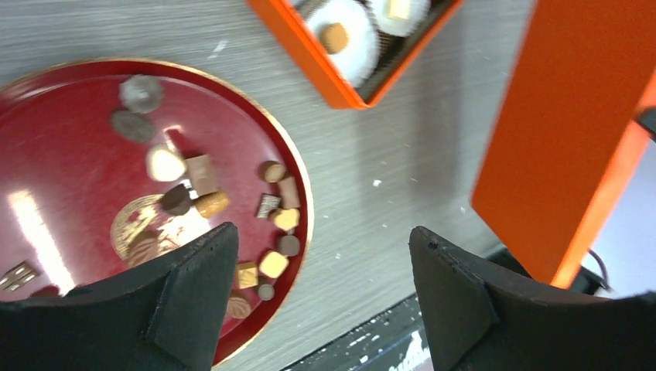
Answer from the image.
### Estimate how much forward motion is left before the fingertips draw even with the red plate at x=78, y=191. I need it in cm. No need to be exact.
9

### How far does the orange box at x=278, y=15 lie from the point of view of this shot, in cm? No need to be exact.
29

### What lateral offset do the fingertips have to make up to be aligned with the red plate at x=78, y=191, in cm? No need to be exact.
left by 21

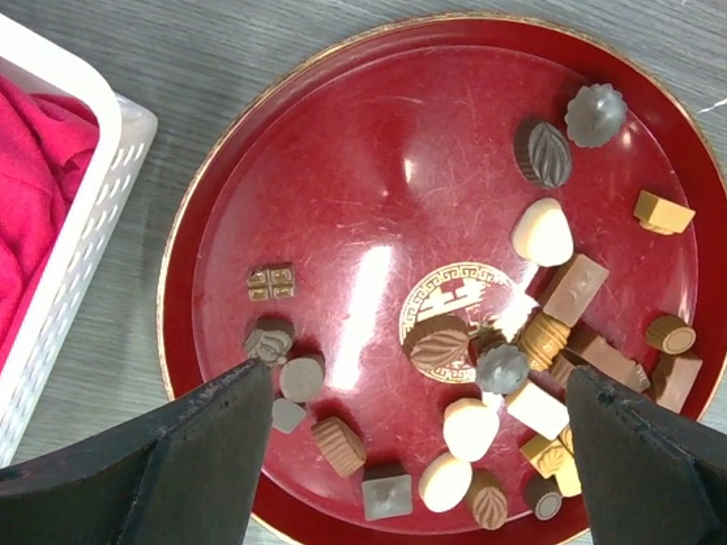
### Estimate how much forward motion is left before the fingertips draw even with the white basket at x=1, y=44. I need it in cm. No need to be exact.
9

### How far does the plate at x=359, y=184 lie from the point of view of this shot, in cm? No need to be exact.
28

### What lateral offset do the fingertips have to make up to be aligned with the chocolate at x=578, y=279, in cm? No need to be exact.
right by 8

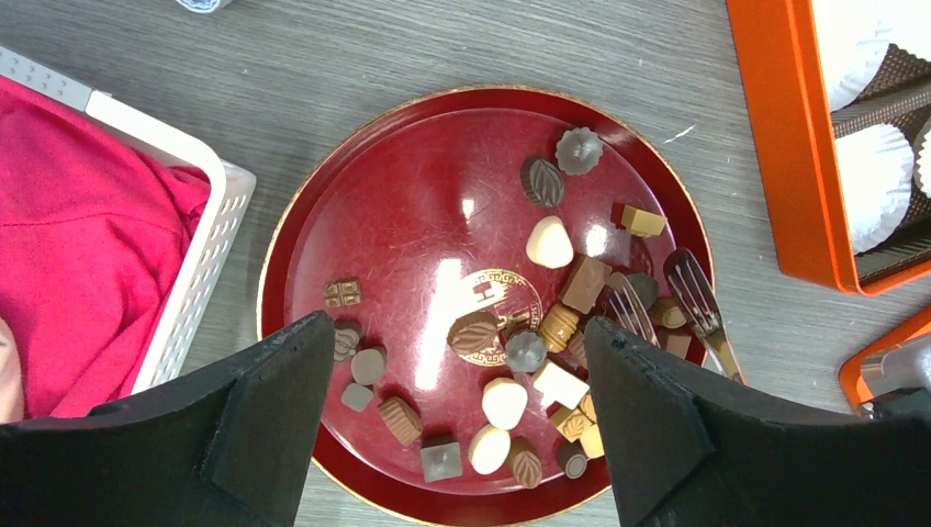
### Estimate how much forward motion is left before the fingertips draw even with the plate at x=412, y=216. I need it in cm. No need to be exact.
14

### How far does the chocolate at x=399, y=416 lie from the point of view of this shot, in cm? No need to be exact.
32

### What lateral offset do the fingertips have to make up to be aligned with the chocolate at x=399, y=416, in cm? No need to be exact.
left by 4

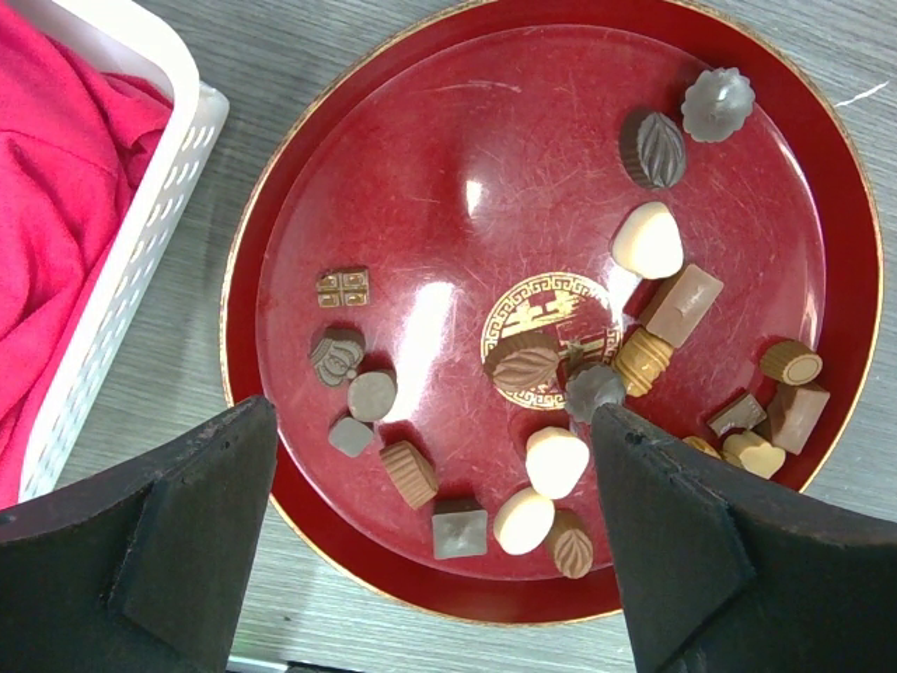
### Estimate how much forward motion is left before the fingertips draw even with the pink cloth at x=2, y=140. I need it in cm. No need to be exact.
8

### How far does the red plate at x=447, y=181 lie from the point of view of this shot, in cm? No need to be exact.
27

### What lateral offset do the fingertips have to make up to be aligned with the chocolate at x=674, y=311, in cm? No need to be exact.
right by 11

